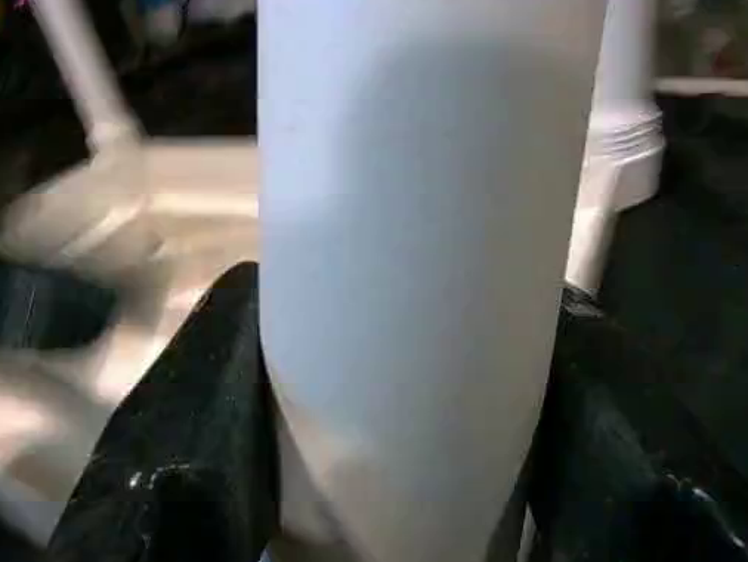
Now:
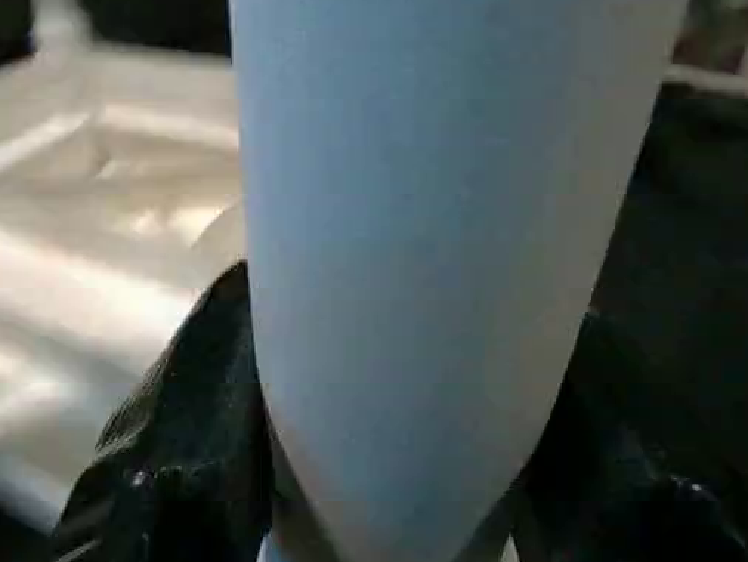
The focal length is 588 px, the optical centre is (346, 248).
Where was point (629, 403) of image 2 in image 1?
on the gripper
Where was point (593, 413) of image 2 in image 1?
on the gripper
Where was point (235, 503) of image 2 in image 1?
on the gripper
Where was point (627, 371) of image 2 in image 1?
on the gripper
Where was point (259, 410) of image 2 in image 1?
on the gripper
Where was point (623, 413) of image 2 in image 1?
on the gripper
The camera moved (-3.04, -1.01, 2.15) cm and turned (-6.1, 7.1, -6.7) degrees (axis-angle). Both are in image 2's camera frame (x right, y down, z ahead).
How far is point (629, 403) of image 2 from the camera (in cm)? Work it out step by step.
Match in image 1: it moves with the camera, so can't triangulate
Depth ≈ 6.5 cm
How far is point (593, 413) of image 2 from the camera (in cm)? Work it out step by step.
Match in image 1: it moves with the camera, so can't triangulate
Depth ≈ 6.5 cm
